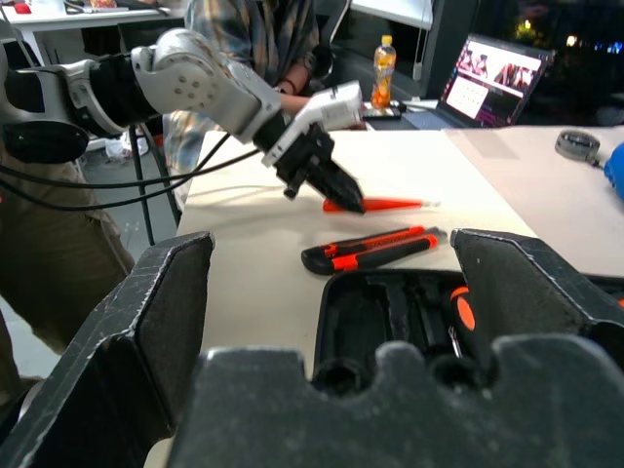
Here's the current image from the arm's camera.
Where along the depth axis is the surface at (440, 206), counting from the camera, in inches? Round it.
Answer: 17
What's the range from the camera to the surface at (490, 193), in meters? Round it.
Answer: 0.48
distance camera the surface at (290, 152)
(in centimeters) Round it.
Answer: 35
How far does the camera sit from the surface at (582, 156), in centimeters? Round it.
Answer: 55
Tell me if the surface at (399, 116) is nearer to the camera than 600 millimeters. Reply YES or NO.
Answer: NO
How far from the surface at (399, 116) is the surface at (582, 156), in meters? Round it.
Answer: 0.56
